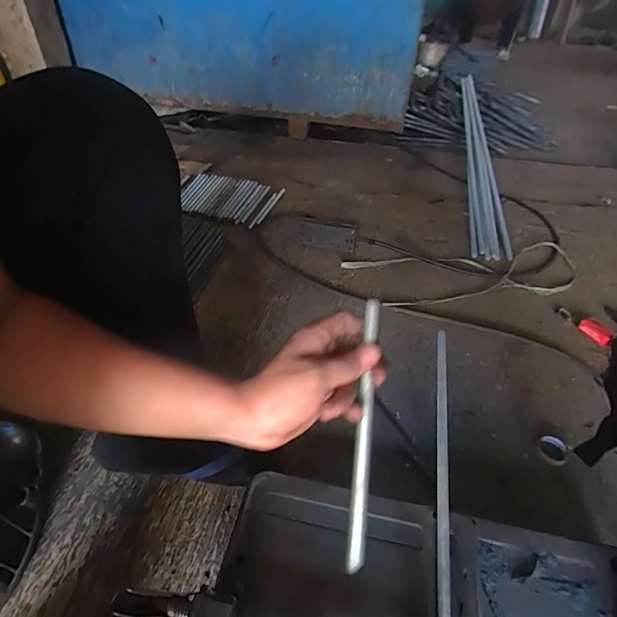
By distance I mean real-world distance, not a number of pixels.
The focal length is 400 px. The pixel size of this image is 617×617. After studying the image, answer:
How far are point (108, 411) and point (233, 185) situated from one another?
0.963m

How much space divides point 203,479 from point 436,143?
4.271 ft

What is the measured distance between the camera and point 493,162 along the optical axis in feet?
3.950

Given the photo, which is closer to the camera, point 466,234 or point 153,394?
point 153,394

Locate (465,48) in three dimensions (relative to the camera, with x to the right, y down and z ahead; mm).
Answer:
(829, -1371, 2111)

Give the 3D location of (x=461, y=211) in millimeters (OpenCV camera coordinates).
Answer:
(408, -259, 1068)

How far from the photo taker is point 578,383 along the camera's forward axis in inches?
26.55

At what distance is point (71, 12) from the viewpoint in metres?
1.570

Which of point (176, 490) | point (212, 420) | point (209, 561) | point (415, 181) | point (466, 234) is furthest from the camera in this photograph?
point (415, 181)

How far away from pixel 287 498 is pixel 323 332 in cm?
26.7

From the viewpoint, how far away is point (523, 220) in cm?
101.8

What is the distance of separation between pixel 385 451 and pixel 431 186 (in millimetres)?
856

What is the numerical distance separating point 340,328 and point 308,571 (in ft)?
0.933

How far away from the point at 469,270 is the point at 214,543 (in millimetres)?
709

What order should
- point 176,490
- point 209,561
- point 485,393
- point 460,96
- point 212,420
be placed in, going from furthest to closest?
1. point 460,96
2. point 485,393
3. point 176,490
4. point 209,561
5. point 212,420

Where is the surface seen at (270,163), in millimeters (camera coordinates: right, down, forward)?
(-124, -477, 1315)

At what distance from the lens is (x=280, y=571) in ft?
1.406

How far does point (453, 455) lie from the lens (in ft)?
1.983

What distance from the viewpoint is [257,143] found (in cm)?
139.1

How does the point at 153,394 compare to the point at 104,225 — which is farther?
the point at 104,225

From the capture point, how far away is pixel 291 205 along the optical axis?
4.091ft

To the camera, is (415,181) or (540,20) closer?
(415,181)

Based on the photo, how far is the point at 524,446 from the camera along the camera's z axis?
0.595 meters
